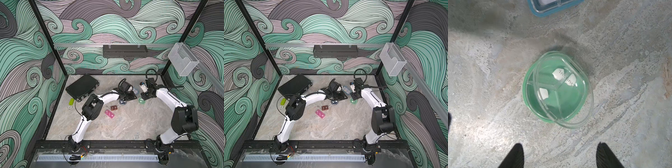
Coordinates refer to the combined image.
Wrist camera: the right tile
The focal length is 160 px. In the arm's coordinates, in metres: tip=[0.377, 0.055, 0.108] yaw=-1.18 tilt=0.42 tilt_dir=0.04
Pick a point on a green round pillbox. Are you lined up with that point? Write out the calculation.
Green round pillbox: pixel (554, 91)
Going straight down, the gripper lands at: (545, 103)
Gap right in the picture ≈ 0.010 m
Gap up in the picture ≈ 0.012 m
Picture right, in the arm's axes = (cos(yaw), sin(yaw)) = (cos(-1.18), sin(-1.18)) = (0.381, -0.925)
Picture up, in the arm's axes = (-sin(yaw), cos(yaw)) = (0.925, 0.381)
Move = gap right × picture right + gap up × picture up = 0.010 × (0.381, -0.925) + 0.012 × (0.925, 0.381) = (0.015, -0.005) m
Goal = tip + move = (0.377, 0.055) + (0.015, -0.005) = (0.392, 0.050) m
Length of the move = √(0.015² + (-0.005)²) = 0.016 m
Lined up (within 0.02 m)? 0.016 < 0.02, so yes
